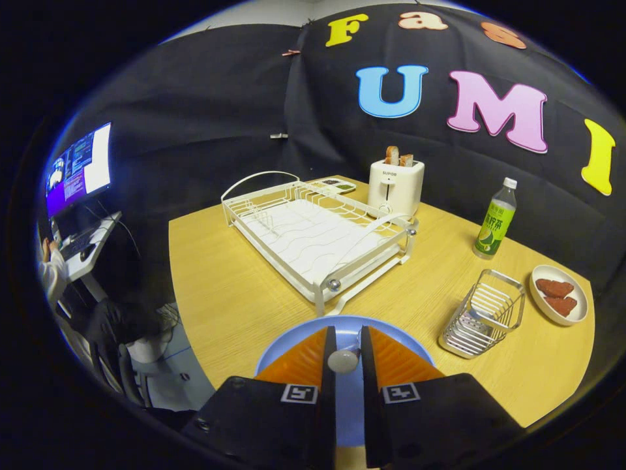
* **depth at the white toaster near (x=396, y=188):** 467 mm
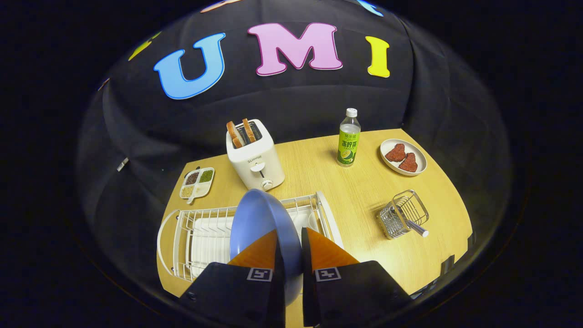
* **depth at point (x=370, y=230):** 309 mm
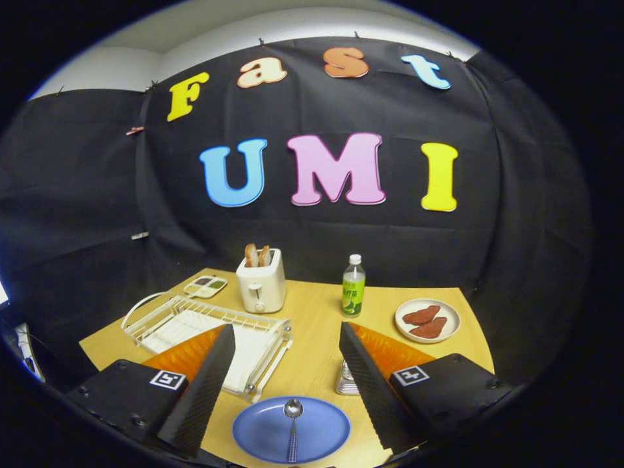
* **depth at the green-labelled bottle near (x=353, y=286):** 537 mm
